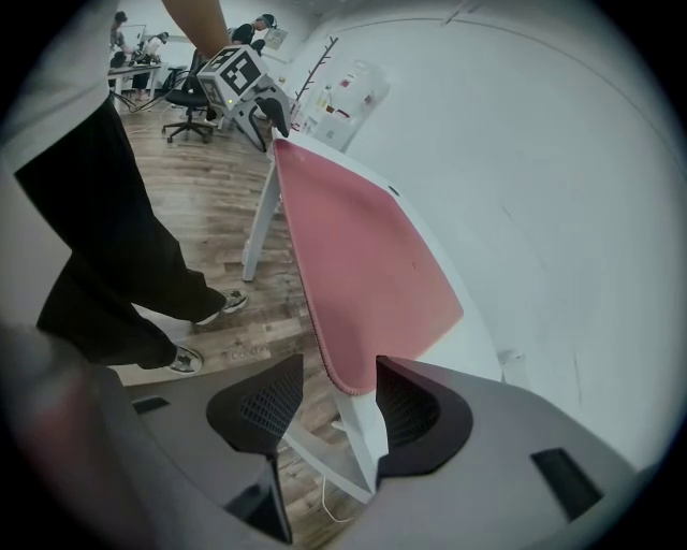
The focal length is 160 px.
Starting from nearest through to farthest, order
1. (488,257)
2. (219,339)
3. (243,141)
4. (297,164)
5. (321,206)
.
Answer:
(321,206)
(297,164)
(488,257)
(219,339)
(243,141)

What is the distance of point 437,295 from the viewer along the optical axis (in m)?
0.280

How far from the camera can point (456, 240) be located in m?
0.632

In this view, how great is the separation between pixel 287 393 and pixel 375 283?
14.3cm

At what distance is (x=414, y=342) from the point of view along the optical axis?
0.171 meters

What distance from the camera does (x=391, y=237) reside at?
290mm

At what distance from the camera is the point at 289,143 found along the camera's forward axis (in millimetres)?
285

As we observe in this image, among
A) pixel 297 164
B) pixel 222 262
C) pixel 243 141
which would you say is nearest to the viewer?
pixel 297 164

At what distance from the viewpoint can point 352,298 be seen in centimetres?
15.3

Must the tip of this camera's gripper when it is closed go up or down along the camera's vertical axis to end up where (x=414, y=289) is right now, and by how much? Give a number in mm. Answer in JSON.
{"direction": "up", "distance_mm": 31}

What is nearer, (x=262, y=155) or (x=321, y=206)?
(x=321, y=206)

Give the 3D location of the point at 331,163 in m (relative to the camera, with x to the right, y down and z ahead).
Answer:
(-0.027, -0.266, 0.342)

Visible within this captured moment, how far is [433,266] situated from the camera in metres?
0.354

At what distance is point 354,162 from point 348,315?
597 millimetres

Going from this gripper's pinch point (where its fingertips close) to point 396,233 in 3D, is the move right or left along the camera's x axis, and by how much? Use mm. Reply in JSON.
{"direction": "right", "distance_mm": 119}

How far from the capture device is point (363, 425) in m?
0.093

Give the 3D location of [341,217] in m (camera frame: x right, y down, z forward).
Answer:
(-0.001, -0.083, 0.224)

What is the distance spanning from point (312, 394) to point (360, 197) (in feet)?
2.866

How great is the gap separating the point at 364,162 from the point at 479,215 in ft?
2.615

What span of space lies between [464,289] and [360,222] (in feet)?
1.476

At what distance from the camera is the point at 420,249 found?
36.0 cm

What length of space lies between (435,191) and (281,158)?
741 millimetres

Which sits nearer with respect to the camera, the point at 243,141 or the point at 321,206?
the point at 321,206

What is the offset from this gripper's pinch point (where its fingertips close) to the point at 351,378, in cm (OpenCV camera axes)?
(1.4, 2.2, 0.0)

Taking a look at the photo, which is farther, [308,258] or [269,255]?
[269,255]

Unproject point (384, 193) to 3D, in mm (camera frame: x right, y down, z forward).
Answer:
(132, -253, 465)

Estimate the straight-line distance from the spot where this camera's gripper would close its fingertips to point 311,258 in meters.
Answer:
0.085
